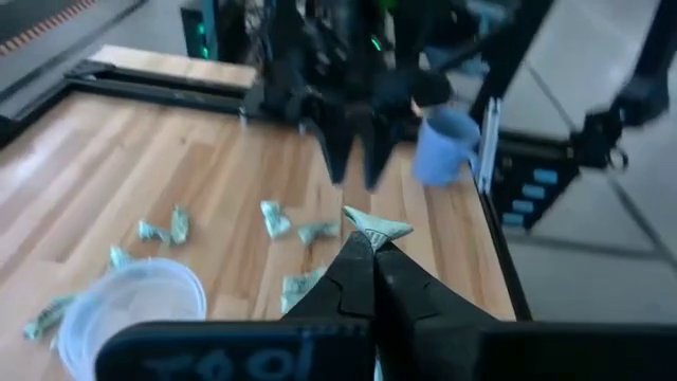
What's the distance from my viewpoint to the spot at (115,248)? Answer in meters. approximately 0.40 m
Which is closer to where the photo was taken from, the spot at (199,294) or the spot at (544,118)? the spot at (199,294)
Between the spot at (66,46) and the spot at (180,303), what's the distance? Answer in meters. approximately 3.02 m
